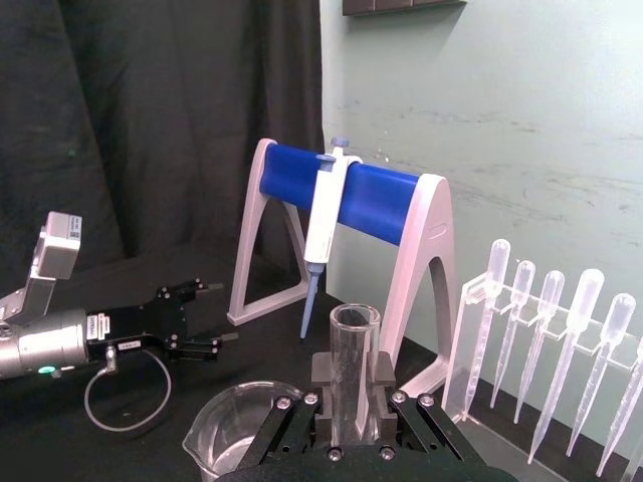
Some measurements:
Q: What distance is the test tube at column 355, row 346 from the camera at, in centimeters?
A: 14
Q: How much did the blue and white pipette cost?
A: Can't tell from the photo.
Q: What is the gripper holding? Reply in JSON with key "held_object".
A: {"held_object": "clear cylindrical tube"}
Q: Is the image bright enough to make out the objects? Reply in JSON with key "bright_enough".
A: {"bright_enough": true}
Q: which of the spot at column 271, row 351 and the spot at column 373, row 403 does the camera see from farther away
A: spot at column 271, row 351
